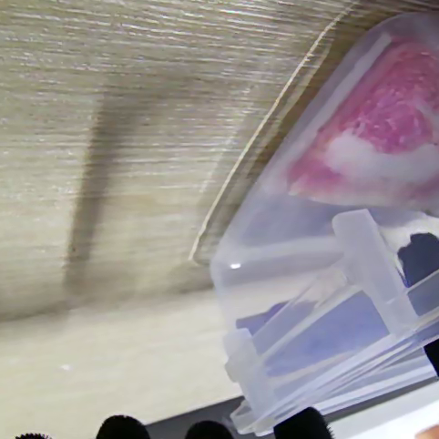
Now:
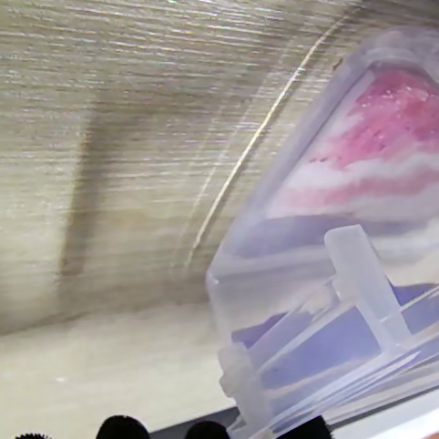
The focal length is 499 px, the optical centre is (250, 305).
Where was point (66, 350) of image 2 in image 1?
[72, 337]
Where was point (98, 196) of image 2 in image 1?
[108, 181]
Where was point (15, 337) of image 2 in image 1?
[21, 323]
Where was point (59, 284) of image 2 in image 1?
[67, 270]
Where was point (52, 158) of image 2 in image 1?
[63, 141]
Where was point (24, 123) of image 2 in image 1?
[37, 106]
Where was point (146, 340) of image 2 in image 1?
[150, 328]
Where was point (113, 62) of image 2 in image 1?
[126, 45]
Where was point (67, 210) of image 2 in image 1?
[77, 195]
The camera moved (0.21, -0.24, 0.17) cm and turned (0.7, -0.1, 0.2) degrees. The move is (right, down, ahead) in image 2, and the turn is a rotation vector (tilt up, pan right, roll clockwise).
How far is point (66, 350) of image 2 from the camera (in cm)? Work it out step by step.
In image 1: (72, 337)
Lens distortion: small
Corrected for the turn = (72, 337) rotated by (-0.7, 0.1, -0.2) degrees = (73, 344)
Parallax in x = 73 - 66 = 7 px, too small to triangulate
Depth ≈ 21.7 cm
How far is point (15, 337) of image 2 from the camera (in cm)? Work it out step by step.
In image 1: (21, 323)
Lens distortion: small
Corrected for the turn = (21, 323) rotated by (-0.7, 0.1, -0.2) degrees = (22, 330)
Parallax in x = 22 - 15 = 7 px, too small to triangulate
Depth ≈ 18.7 cm
